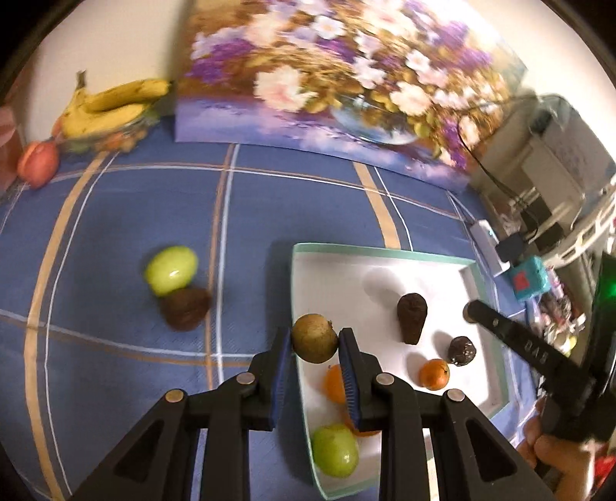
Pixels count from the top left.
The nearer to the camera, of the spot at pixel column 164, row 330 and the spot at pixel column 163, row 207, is the spot at pixel column 164, row 330.
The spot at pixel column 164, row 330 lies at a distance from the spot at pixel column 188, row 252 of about 0.072 m.
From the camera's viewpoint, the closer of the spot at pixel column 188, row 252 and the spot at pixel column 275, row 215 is the spot at pixel column 188, row 252.
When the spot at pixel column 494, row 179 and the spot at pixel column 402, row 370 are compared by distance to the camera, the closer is the spot at pixel column 402, row 370.
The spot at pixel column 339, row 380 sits 0.173 m from the camera.
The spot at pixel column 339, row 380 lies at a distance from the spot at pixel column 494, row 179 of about 0.373 m.
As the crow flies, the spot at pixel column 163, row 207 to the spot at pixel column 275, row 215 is 0.132 m.
